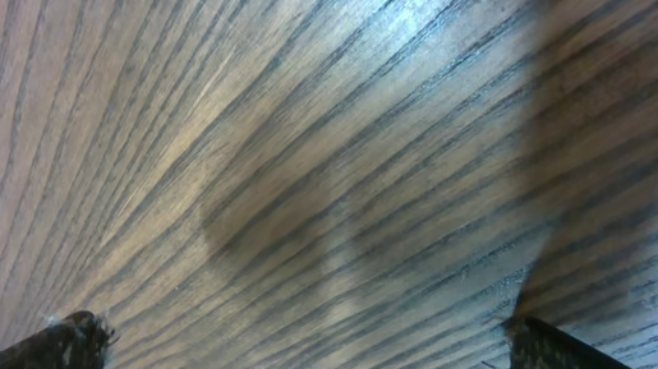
(1) Between the surface at <192, 363> and the surface at <413, 290>, how far is it?
Solution: That's roughly 99mm.
(2) Less than 140mm from the camera: is that where the surface at <413, 290> is?
Solution: yes
(3) distance camera the surface at <630, 271>
Solution: It's 88mm away.
(4) ok so the surface at <148, 135> and the surface at <216, 333>, which one is further away from the camera in this shot
Solution: The surface at <216, 333> is further away.
(5) Looking at this photo, what's the depth of the surface at <96, 51>?
Solution: It's roughly 113mm from the lens.
(6) The surface at <192, 363> vs the surface at <579, 19>: is the first one nearer the camera?
Solution: no
(7) The surface at <96, 51> from the surface at <216, 333>, distance?
Solution: Just about 99mm.
